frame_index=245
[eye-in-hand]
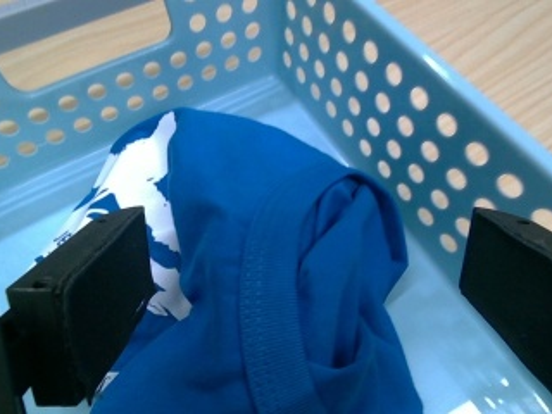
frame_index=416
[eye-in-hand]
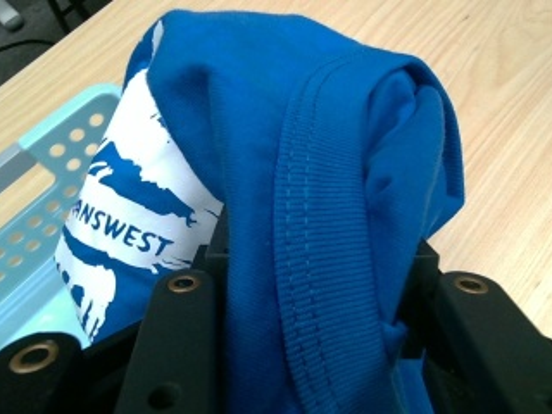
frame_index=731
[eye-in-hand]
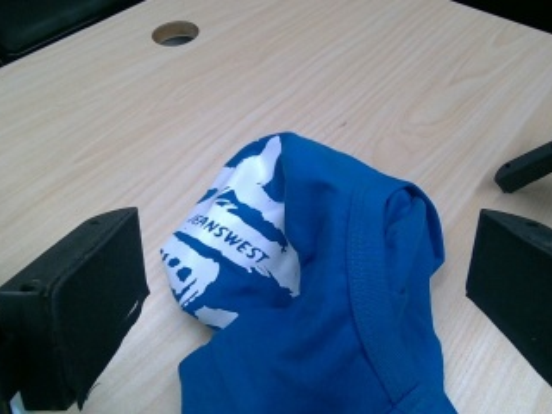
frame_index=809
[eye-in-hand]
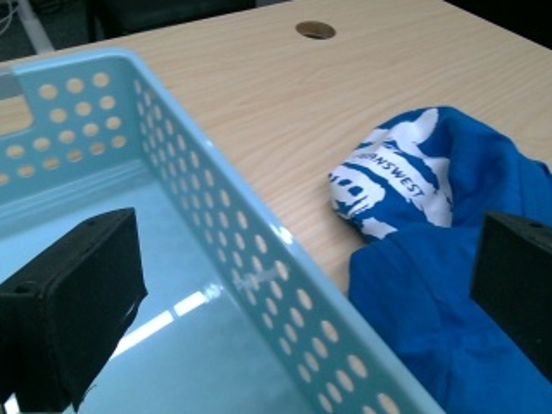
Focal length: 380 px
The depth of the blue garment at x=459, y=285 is 7.1 inches.
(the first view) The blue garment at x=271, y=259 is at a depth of 4.6 inches.
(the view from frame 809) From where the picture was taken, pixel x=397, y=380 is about 4.5 inches away.
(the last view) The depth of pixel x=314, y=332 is 5.8 inches.
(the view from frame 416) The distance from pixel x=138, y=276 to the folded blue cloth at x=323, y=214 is 2.1 inches.
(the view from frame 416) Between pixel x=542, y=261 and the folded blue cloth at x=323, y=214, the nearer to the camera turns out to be the folded blue cloth at x=323, y=214.
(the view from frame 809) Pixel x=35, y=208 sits 9.6 inches from the camera.
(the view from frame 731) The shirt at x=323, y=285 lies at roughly 6.1 inches from the camera.
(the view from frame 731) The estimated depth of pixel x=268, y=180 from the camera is 9.0 inches.
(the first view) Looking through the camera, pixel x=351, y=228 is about 5.4 inches away.
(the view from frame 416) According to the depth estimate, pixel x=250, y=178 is 2.9 inches from the camera.
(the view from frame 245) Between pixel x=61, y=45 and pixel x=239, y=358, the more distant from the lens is pixel x=61, y=45.
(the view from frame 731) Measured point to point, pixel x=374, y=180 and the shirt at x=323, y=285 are 3.2 inches apart.
